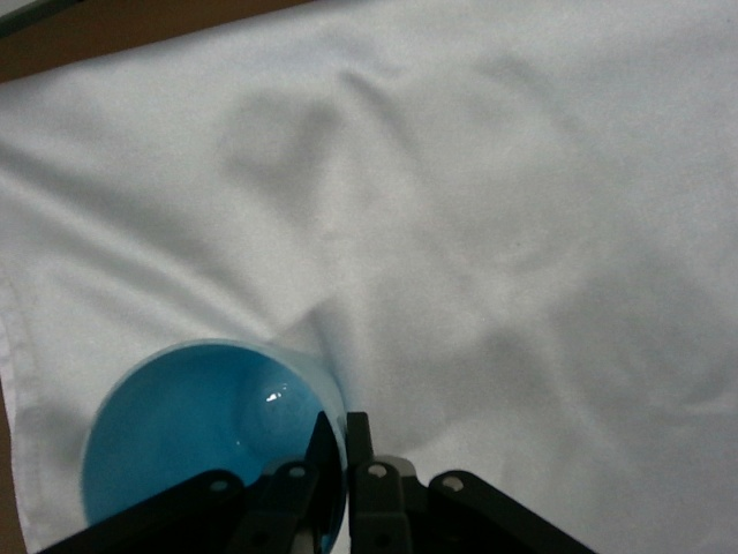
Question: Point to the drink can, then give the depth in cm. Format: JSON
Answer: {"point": null, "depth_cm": null}

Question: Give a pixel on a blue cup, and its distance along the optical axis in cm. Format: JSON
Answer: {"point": [197, 433], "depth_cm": 17.9}

